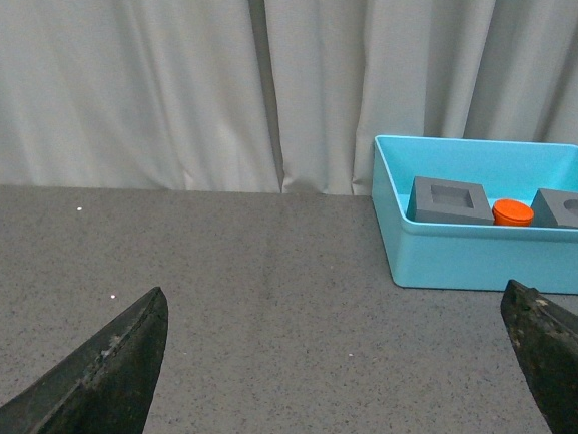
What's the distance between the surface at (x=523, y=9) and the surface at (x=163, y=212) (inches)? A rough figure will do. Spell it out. twenty-three inches
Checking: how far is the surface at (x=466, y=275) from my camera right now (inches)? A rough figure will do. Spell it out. eighteen inches
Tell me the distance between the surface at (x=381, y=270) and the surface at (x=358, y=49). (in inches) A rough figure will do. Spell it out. twelve inches
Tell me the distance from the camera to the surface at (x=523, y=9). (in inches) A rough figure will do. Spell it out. twenty-one inches
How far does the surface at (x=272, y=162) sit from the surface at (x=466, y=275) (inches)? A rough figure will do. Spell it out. thirteen inches
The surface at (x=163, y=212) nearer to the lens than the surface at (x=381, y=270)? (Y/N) N
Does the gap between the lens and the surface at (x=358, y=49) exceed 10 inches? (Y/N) Y
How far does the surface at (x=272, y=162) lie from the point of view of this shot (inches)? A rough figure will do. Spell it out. twenty-five inches
